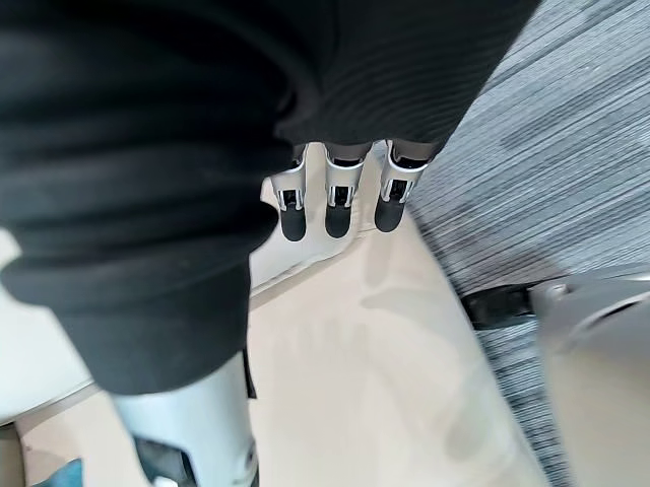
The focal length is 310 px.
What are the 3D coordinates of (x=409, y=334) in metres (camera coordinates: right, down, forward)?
(0.076, 0.062, 0.249)

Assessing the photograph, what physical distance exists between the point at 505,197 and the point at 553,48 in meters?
0.259

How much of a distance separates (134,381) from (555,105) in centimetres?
66.9

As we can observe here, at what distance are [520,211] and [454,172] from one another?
0.126 m

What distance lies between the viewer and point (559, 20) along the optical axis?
1.638ft

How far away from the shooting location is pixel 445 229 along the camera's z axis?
0.559 m

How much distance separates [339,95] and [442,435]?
24.9 cm

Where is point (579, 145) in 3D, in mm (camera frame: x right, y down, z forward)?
(417, -178, 482)

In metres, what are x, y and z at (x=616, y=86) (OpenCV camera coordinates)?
(0.467, -0.266, 0.463)

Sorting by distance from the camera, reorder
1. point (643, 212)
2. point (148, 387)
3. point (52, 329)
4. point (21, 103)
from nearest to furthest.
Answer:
point (21, 103) < point (148, 387) < point (52, 329) < point (643, 212)

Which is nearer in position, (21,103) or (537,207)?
(21,103)

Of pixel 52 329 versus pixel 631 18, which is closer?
pixel 52 329

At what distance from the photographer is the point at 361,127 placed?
0.075m

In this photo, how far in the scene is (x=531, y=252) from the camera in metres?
0.505

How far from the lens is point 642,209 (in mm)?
447

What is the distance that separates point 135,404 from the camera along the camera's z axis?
0.060 metres

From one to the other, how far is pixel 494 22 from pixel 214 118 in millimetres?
52

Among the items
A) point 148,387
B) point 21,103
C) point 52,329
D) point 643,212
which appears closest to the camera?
point 21,103

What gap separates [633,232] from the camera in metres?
0.450

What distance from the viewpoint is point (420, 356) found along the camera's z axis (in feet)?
0.802

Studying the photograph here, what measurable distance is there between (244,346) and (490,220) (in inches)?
22.22

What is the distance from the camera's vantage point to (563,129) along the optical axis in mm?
492

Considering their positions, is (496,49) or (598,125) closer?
(496,49)
